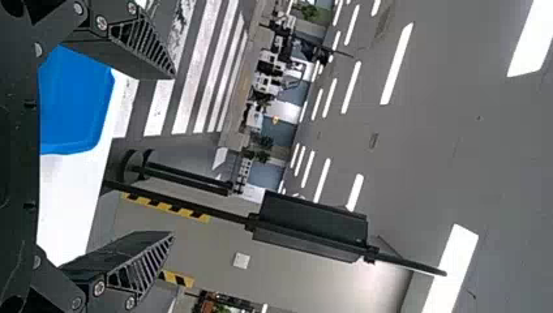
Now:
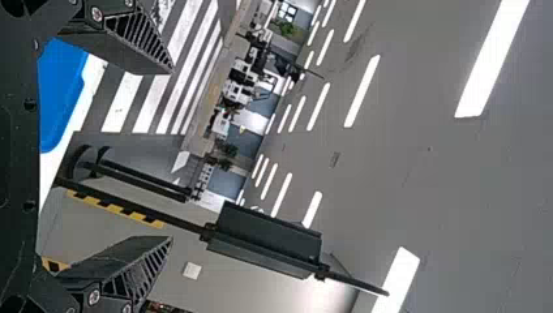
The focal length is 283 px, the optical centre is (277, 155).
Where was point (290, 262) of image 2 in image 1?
[336, 247]
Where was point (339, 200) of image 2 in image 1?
[382, 181]
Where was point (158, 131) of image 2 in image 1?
[195, 130]
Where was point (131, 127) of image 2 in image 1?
[170, 128]
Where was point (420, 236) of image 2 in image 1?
[476, 211]
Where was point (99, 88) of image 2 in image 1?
[137, 94]
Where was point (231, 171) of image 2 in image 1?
[269, 163]
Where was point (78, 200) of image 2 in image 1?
[131, 201]
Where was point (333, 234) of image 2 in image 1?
[379, 217]
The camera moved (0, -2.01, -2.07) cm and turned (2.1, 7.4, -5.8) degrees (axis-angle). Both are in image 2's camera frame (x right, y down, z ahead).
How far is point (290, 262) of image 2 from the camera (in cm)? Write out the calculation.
Match in image 1: (336, 247)
Lens distortion: small
Corrected for the turn = (336, 247) rotated by (-2.1, -7.4, 5.8) degrees = (289, 261)
Parallax in x = 289 − 290 = -1 px, too small to triangulate
Depth by eye ≈ 174.8 cm
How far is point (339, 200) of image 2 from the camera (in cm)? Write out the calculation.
Match in image 1: (382, 181)
Lens distortion: small
Corrected for the turn = (382, 181) rotated by (-2.1, -7.4, 5.8) degrees = (339, 199)
Parallax in y = 199 − 200 = -1 px, too small to triangulate
Depth by eye ≈ 372.9 cm
